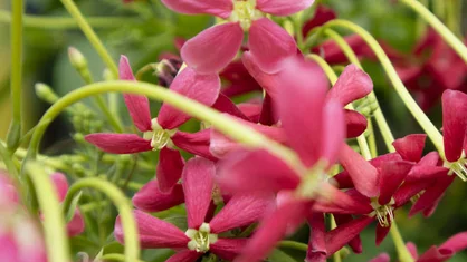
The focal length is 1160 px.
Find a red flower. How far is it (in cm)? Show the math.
Location: (162, 125)
Endpoints: (112, 153), (216, 75)
Size in pixels = sqrt((216 - 112)^2 + (153 - 75)^2) = 130 px
Real size ≈ 3.1 cm
Depth = focal length * real size / size in pixels = 1160 * 3.1 / 130 = 27.7 cm
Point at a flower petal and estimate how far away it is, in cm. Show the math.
Location: (134, 99)
Endpoints: (121, 56), (145, 131)
Size in pixels = sqrt((145 - 121)^2 + (131 - 56)^2) = 79 px
Real size ≈ 1.9 cm
Depth = focal length * real size / size in pixels = 1160 * 1.9 / 79 = 27.9 cm
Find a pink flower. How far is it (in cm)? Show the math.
Location: (199, 221)
Endpoints: (120, 241), (266, 196)
Size in pixels = sqrt((266 - 120)^2 + (241 - 196)^2) = 153 px
Real size ≈ 3.6 cm
Depth = focal length * real size / size in pixels = 1160 * 3.6 / 153 = 27.3 cm
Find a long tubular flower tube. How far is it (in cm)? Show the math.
Location: (175, 103)
Endpoints: (55, 103), (294, 152)
Size in pixels = sqrt((294 - 55)^2 + (152 - 103)^2) = 244 px
Real size ≈ 4.5 cm
Depth = focal length * real size / size in pixels = 1160 * 4.5 / 244 = 21.4 cm
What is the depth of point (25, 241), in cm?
20.7
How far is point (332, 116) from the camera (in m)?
0.208
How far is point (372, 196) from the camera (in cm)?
26.2
